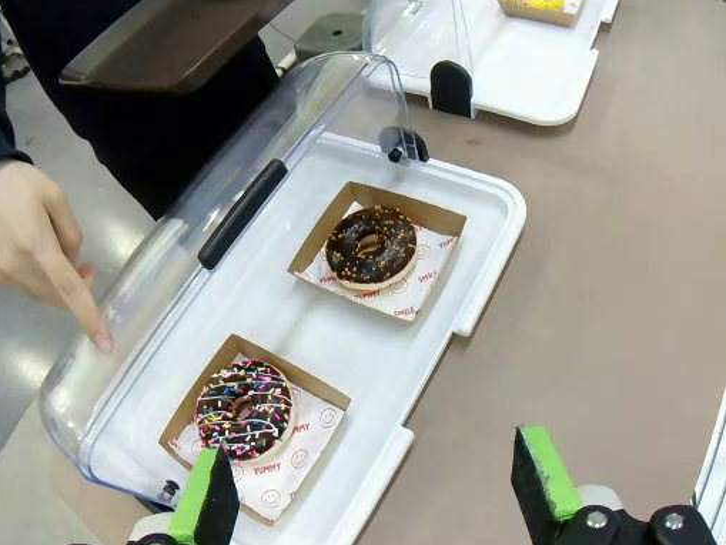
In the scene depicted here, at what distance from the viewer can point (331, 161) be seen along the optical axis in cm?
60.7

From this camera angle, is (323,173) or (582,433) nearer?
(582,433)

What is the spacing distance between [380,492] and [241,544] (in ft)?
0.438

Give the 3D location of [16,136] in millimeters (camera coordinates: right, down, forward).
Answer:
(-2155, -869, 2636)

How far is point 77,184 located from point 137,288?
223.7cm

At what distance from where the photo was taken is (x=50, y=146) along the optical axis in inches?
96.67

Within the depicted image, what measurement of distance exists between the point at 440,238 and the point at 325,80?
19.4cm

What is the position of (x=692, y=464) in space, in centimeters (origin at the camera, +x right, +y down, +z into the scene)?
(29.4, 16.8, 37.1)

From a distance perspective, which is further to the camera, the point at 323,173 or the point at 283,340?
the point at 323,173

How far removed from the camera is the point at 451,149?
1.981 feet

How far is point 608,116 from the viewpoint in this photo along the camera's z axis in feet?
1.935

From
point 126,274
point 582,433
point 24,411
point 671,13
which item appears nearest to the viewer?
point 126,274

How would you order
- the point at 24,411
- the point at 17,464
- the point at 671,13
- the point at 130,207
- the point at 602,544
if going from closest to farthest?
the point at 602,544, the point at 671,13, the point at 17,464, the point at 24,411, the point at 130,207

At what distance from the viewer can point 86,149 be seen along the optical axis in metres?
2.342

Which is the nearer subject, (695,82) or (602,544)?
(602,544)

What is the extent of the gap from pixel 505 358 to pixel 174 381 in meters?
0.329

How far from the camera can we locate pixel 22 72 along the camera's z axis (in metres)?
3.123

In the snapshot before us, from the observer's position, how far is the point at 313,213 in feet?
1.882

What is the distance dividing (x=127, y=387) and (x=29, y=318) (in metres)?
1.938

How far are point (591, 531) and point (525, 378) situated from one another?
14.76 inches

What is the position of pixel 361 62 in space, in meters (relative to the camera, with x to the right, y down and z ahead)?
(-0.001, -0.183, 0.424)

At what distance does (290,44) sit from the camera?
2.357 meters

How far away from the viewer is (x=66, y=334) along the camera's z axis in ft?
5.744
